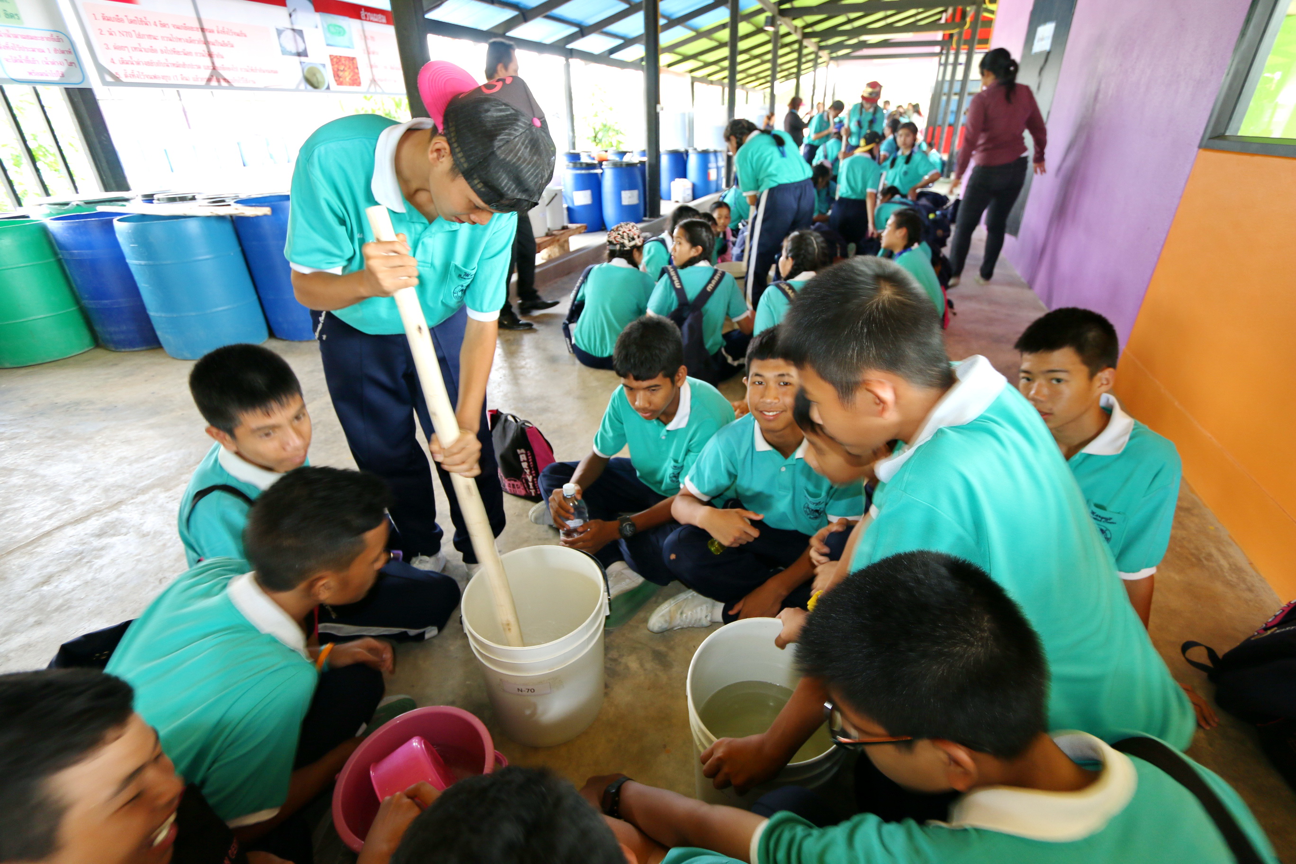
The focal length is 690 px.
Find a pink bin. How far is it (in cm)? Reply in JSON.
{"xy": [393, 734], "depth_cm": 120.0}
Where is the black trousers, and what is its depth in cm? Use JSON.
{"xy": [995, 210], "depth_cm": 405.9}
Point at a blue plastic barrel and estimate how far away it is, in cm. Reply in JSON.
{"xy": [192, 281], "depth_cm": 305.3}
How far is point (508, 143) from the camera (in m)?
1.10
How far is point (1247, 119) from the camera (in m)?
1.98
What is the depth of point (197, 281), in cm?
306.3
